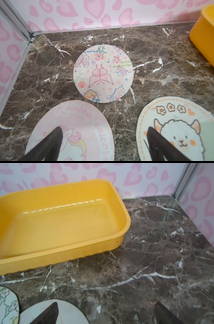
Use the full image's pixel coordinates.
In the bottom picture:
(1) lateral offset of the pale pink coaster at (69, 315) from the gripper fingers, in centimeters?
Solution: Left: 7.1 centimeters.
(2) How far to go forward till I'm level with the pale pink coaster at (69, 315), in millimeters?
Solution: 42 millimeters.
